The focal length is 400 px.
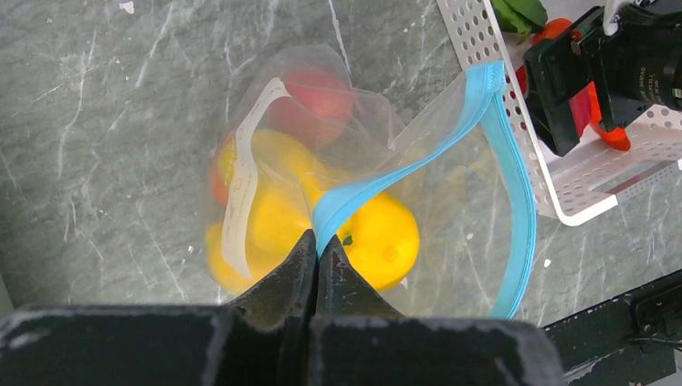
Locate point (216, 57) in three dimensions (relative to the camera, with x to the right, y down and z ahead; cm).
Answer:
(-11.4, -12.5, 36.1)

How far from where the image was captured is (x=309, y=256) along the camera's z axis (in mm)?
112

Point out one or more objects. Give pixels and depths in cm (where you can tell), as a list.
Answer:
- tabletop [91,108]: 34.0 cm
- zipper [364,191]

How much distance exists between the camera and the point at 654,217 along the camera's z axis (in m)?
0.486

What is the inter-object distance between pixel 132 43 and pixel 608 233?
55.2 cm

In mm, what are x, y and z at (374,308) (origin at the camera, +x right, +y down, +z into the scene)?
(7, 23, 78)

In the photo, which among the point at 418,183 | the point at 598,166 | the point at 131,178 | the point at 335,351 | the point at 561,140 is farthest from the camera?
the point at 598,166

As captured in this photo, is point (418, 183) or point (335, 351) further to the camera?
point (418, 183)

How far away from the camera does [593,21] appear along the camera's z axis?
0.268 m

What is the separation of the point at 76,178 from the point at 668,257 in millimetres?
672

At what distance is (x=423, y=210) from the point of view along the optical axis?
1.363ft

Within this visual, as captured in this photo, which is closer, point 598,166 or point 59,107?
point 59,107

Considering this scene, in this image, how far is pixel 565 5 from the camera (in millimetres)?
435

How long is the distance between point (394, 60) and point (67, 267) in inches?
14.25

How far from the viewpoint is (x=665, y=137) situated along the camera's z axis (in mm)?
433

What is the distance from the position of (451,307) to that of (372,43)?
0.292 m

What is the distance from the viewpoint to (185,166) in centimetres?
36.1

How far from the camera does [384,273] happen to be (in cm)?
25.6
